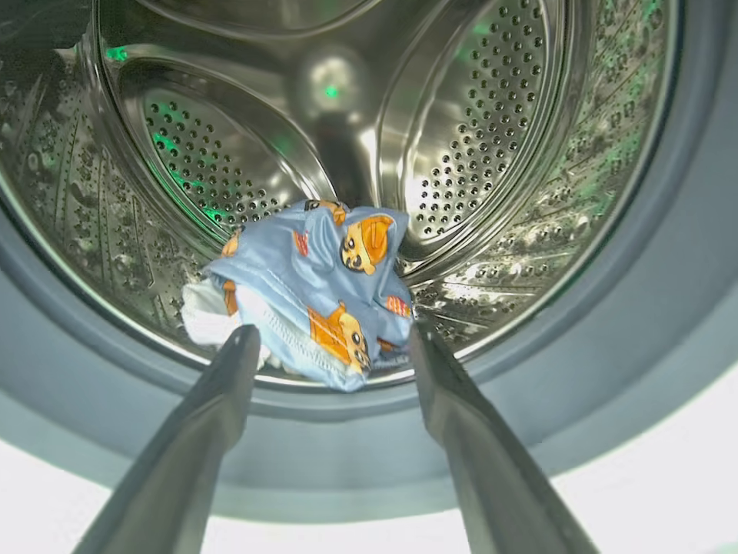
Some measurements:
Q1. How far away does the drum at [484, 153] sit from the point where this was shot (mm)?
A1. ~444 millimetres.

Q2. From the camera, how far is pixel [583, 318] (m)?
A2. ~0.173 metres.

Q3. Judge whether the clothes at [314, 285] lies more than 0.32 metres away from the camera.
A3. No.

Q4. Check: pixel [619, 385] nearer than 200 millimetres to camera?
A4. Yes.

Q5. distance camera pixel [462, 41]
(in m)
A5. ~0.379 metres.

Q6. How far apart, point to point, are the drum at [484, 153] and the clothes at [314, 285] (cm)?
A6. ~31.4 centimetres.

